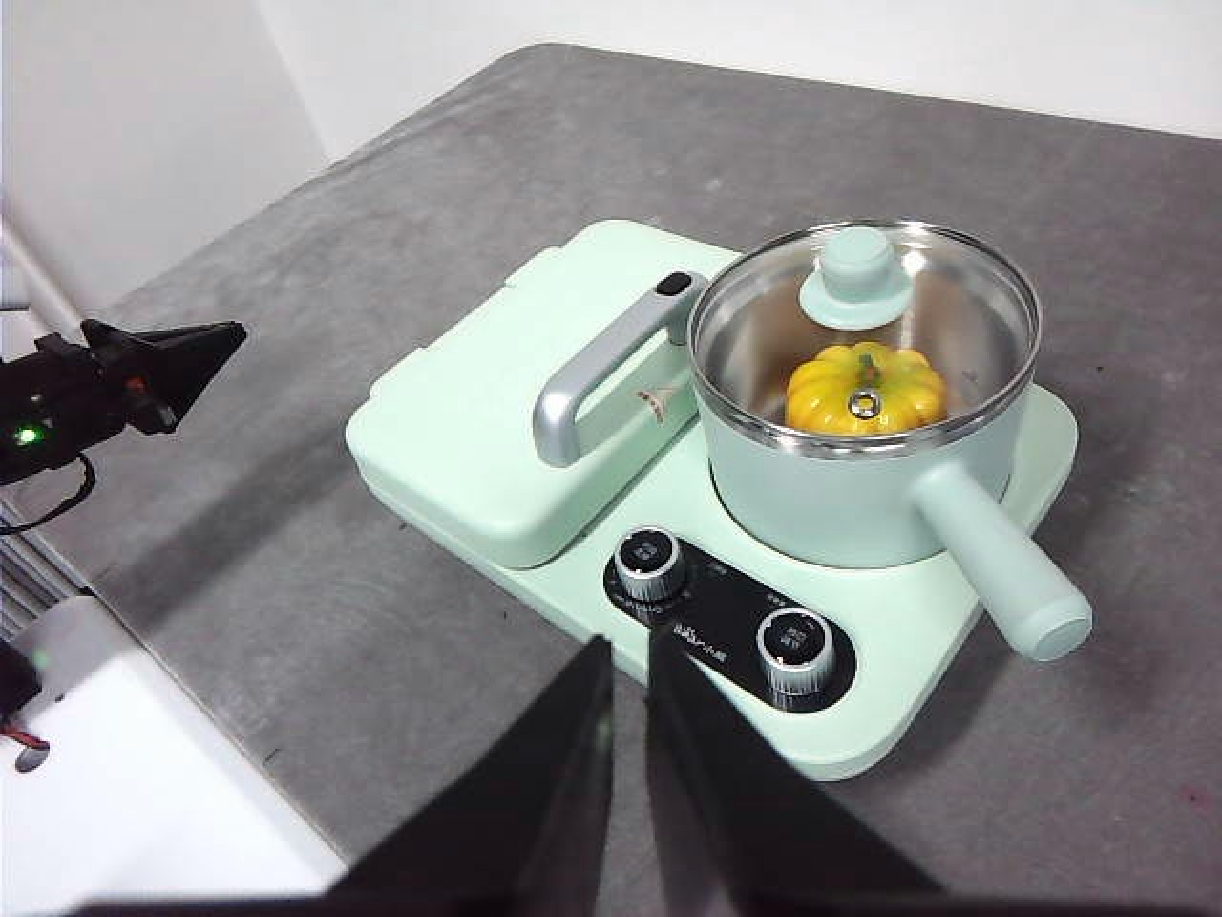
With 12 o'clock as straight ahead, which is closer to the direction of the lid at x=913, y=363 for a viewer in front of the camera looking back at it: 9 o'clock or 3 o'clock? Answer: 9 o'clock
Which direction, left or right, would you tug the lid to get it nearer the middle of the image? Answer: left
